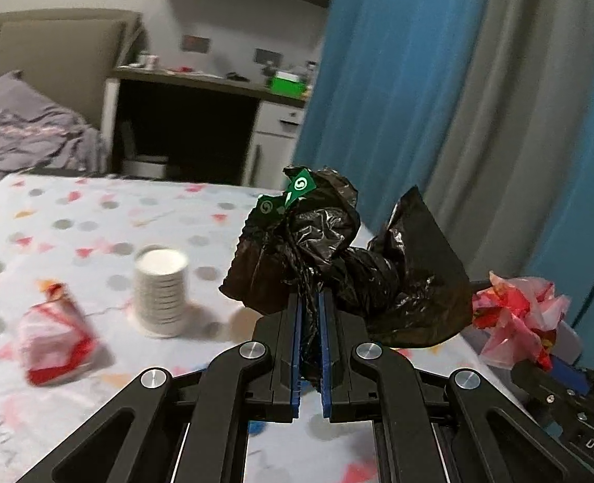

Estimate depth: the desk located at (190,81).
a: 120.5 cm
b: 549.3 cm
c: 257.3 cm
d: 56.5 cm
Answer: a
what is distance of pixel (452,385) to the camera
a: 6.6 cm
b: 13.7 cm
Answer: a
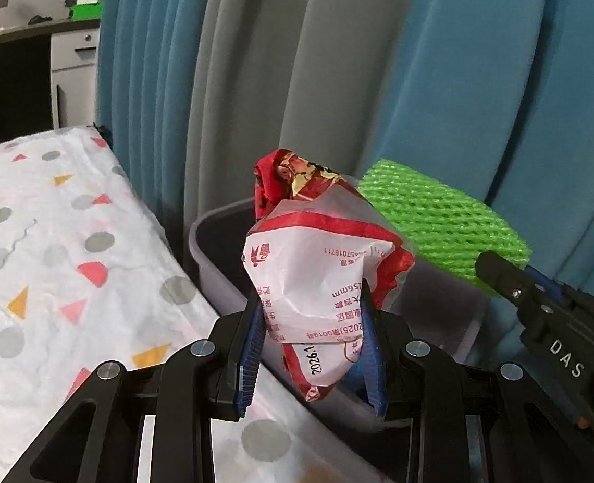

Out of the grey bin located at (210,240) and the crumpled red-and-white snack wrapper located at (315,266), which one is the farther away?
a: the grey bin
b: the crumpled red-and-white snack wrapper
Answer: a
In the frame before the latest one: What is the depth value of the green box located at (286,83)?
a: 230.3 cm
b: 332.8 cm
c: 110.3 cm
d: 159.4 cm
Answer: d
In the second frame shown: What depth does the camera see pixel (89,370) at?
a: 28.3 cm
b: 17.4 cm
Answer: b
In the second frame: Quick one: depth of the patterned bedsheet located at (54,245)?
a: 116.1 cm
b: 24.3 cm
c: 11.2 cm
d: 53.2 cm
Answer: b
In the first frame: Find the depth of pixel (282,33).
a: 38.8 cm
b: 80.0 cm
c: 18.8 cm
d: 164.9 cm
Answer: d
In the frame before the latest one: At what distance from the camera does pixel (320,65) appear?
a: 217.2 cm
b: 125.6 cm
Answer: b
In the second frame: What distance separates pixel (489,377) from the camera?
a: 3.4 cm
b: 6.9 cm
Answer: b
